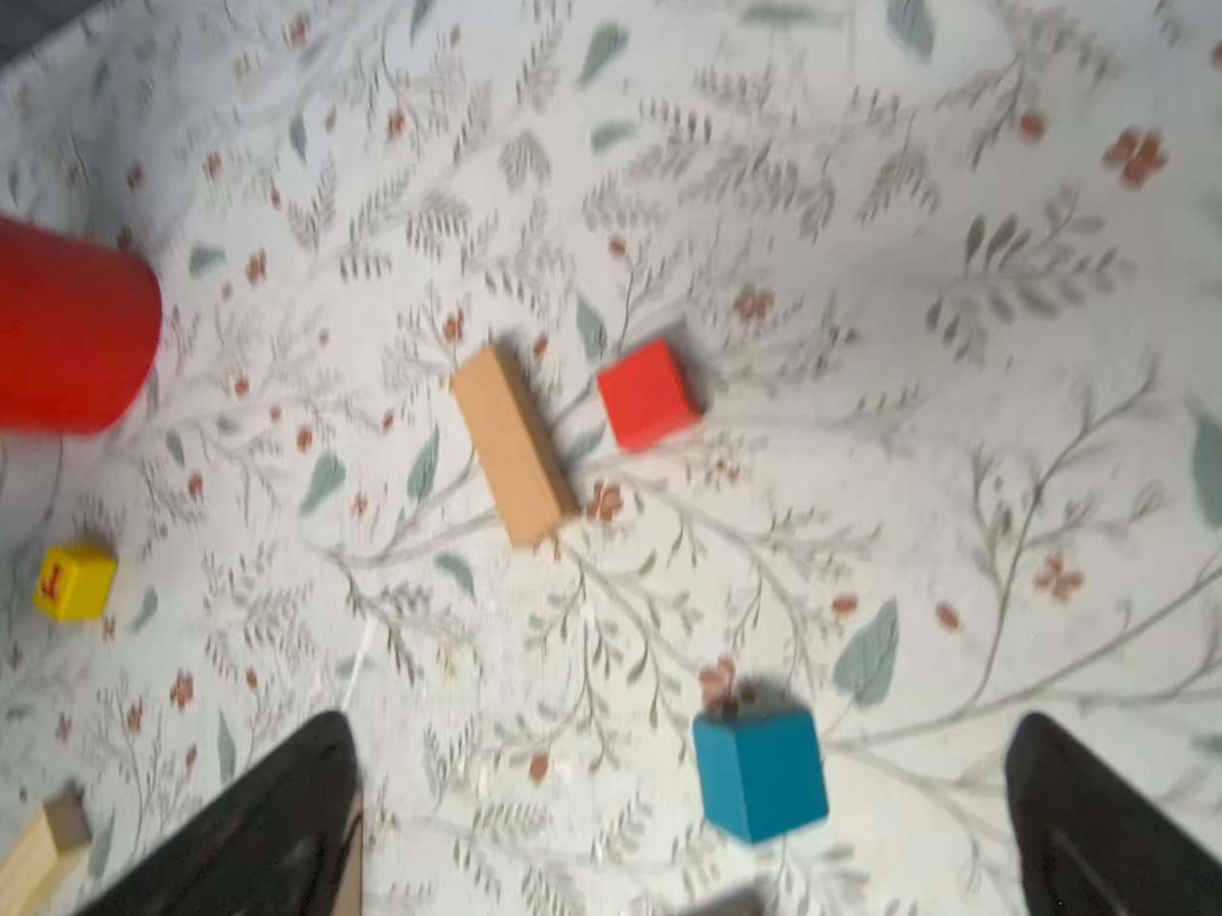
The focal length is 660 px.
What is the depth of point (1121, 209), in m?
0.20
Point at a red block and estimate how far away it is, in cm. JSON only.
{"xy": [648, 398], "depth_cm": 23.8}
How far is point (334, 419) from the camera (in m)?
0.31
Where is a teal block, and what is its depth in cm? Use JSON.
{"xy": [758, 752], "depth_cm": 20.2}
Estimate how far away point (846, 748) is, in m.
0.21
